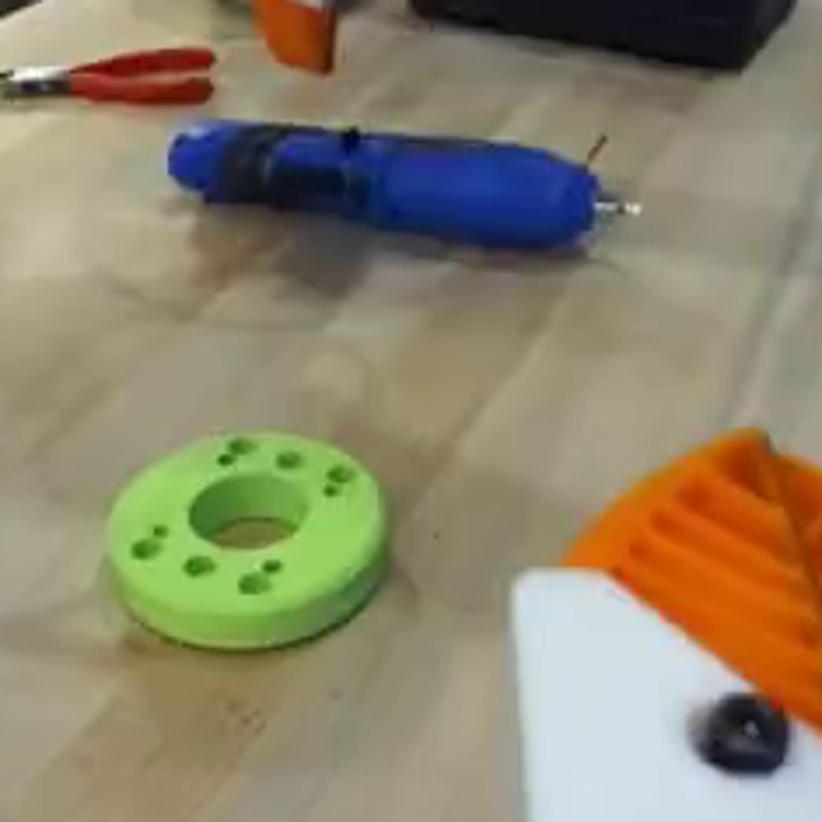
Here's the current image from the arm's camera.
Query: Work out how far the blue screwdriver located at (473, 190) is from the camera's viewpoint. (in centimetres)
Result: About 56.9 centimetres from the camera.
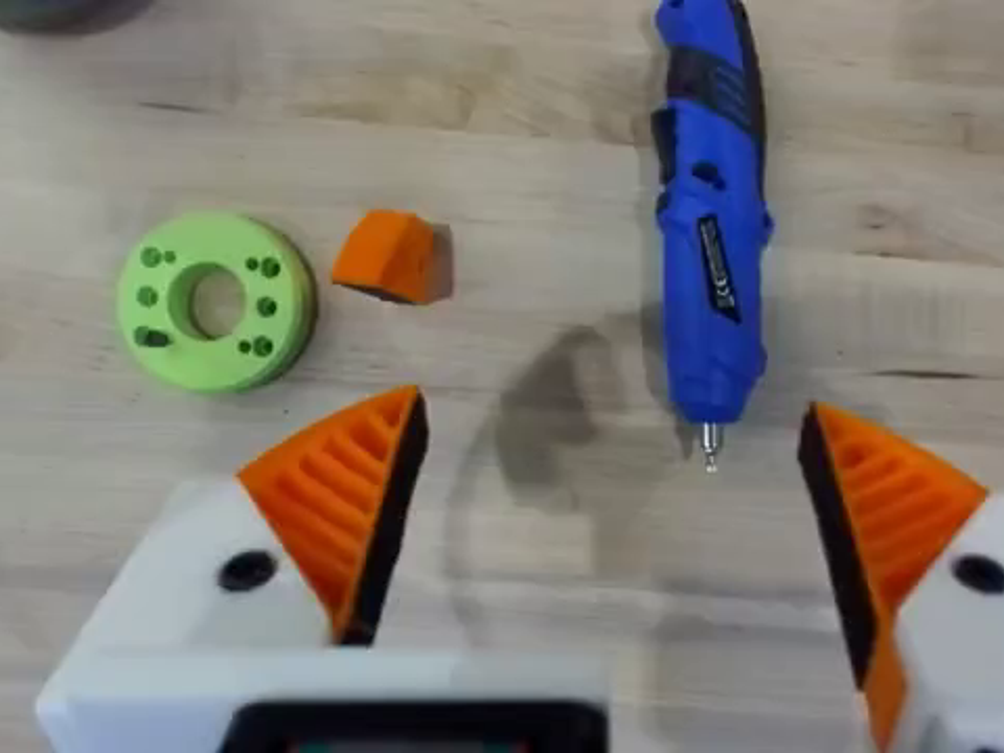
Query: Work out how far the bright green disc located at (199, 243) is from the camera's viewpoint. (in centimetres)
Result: About 36.8 centimetres from the camera.
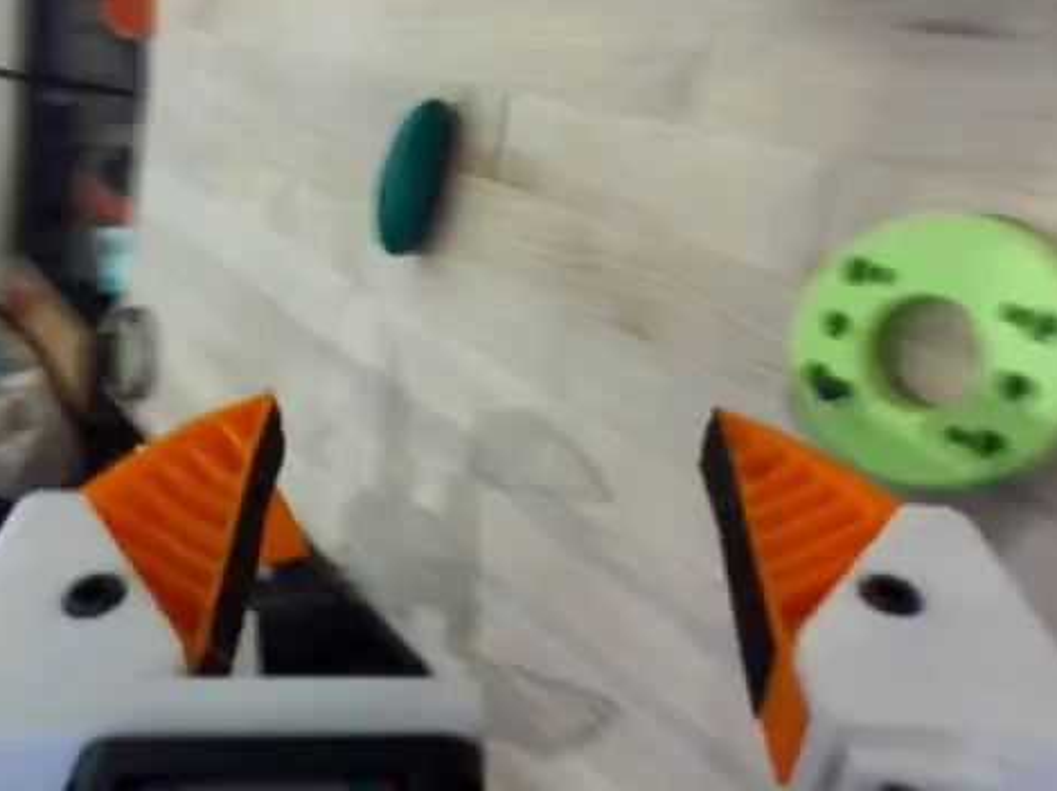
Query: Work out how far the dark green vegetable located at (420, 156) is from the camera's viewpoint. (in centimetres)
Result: About 45.8 centimetres from the camera.
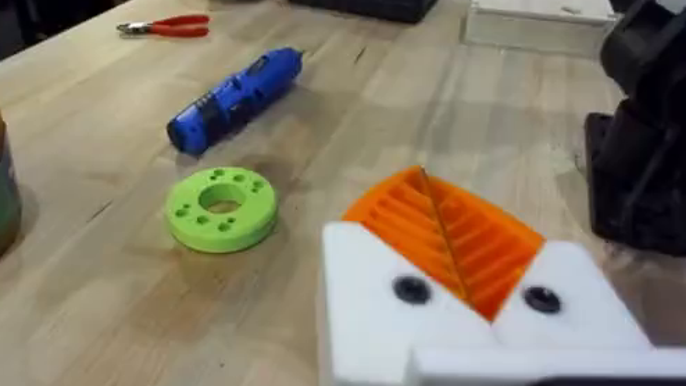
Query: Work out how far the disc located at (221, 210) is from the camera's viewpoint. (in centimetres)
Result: About 42.2 centimetres from the camera.
